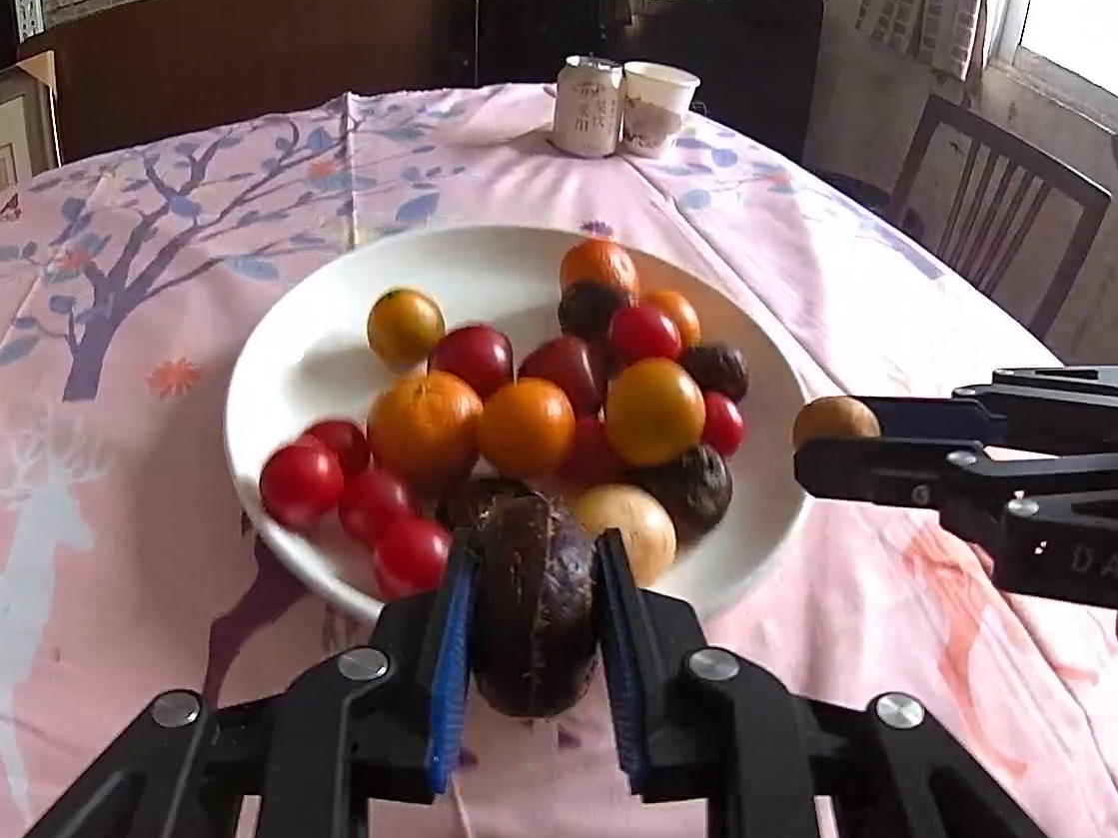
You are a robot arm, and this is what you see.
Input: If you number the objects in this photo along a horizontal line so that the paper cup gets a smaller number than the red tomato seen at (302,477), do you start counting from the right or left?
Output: right
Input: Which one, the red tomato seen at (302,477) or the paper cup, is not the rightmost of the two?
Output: the red tomato
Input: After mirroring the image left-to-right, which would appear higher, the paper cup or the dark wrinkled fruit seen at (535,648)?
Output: the paper cup
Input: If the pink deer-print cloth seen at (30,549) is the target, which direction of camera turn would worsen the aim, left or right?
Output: right
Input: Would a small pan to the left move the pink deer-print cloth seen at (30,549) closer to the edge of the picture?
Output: no
